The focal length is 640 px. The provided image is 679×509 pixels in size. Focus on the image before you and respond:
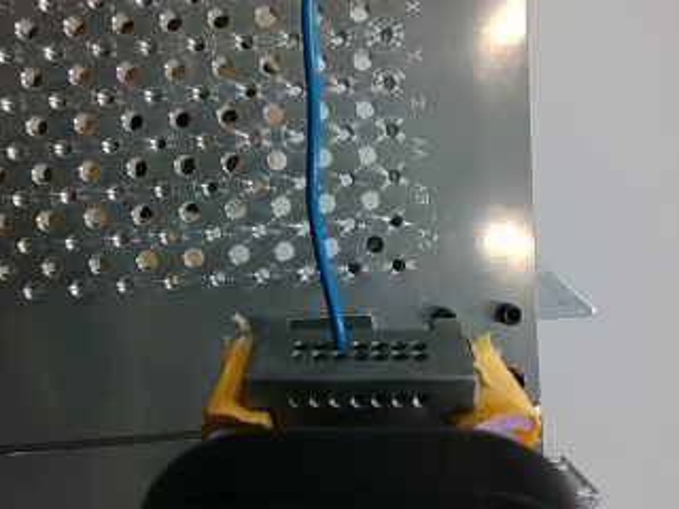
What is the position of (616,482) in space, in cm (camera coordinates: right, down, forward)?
(14.5, 11.9, 33.1)

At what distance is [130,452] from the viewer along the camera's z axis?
0.937 feet

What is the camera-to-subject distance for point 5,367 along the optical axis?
282 millimetres

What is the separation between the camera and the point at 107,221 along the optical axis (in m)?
0.279

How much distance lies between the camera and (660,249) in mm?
312

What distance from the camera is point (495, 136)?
0.925 ft

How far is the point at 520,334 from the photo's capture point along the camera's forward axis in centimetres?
28.8

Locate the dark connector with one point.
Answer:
(359, 365)

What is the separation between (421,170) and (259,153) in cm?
7.1

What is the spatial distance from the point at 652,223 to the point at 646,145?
0.038 meters

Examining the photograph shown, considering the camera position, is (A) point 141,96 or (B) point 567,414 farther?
(B) point 567,414

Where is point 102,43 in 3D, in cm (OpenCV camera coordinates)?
(-10.0, -8.9, 27.4)

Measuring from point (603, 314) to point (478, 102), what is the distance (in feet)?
0.405

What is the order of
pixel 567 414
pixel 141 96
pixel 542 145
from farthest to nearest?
pixel 567 414
pixel 542 145
pixel 141 96

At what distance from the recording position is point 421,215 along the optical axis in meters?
0.283

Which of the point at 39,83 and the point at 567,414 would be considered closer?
the point at 39,83

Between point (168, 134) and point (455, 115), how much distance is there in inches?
4.89

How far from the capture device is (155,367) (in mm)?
284
